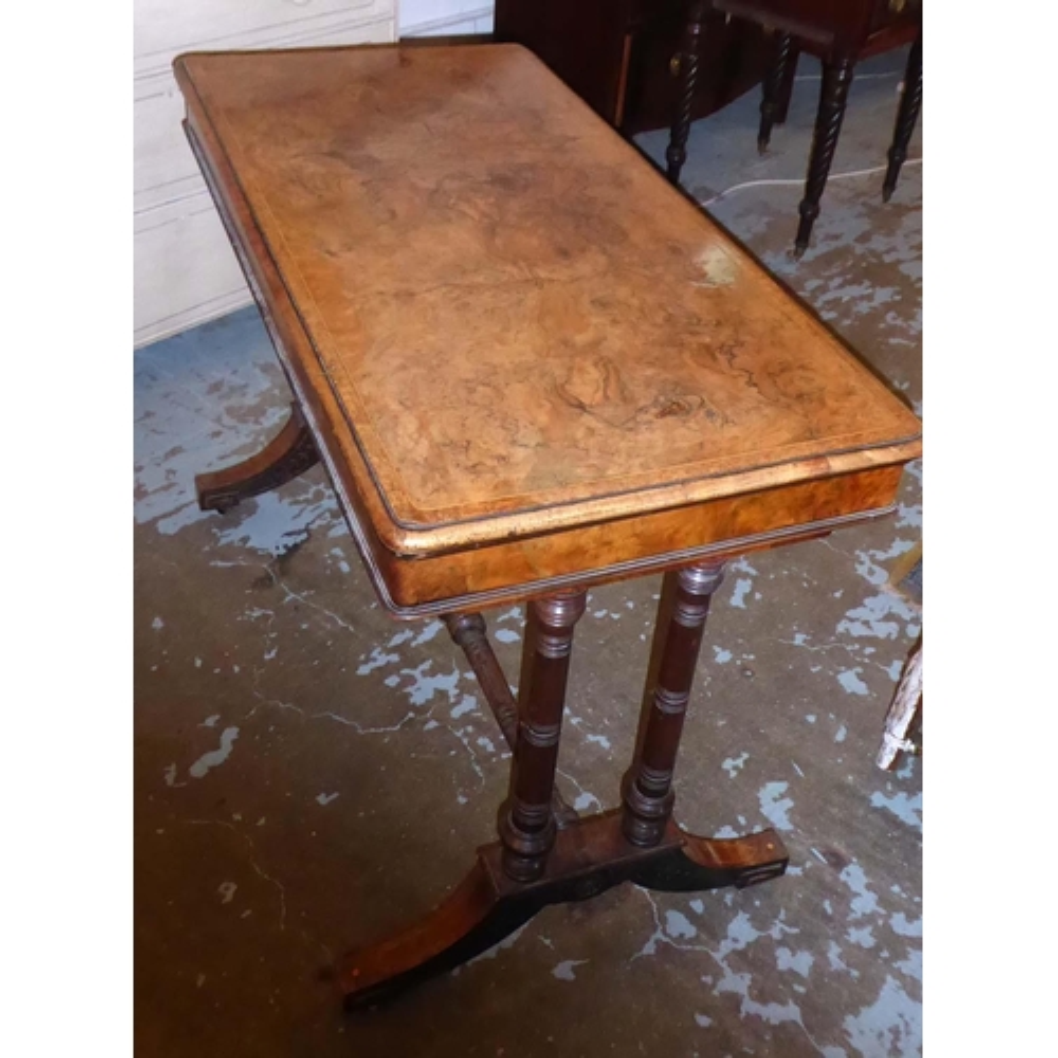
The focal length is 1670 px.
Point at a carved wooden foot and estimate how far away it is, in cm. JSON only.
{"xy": [559, 881], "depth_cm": 175.4}
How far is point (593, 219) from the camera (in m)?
1.627
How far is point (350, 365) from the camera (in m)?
1.408
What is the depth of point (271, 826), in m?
1.902
